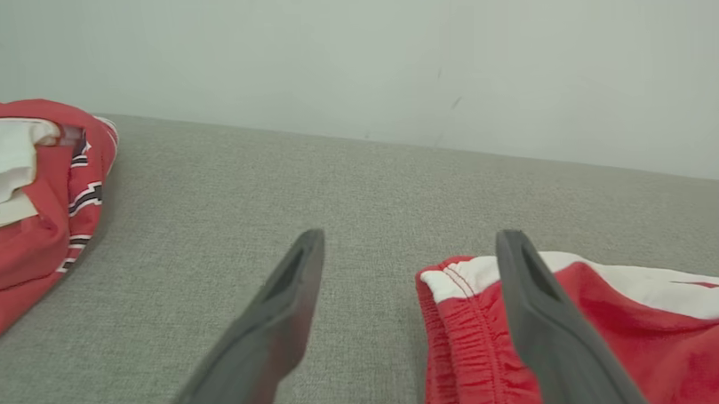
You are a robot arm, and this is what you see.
Point [557, 182] sits 16 in from the camera.
Relative to the camera, point [248, 361] sits at a depth of 3 in.
The depth offset of point [261, 217] relative to point [375, 395] is 4 in.
Of the two, point [371, 310] and point [591, 216], the one nearest the camera is point [371, 310].
Measured in 3D, the distance from point [375, 395] to point [371, 310] is 2 in.
